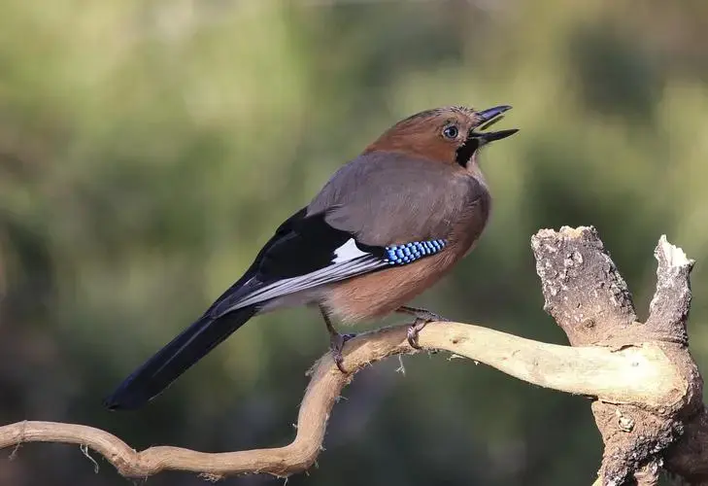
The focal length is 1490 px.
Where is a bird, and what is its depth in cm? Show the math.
Pixel: (354, 242)
Endpoints: (109, 408), (514, 128)
Span in pixels = √((514 − 109)² + (408 − 128)²) = 492 px
Physical span ≈ 32.0 cm
Depth = focal length × physical span / span in pixels = 1490 × 32.0 / 492 = 96.9 cm
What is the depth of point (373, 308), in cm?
96.2
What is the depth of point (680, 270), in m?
0.797
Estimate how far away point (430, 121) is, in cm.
105.1
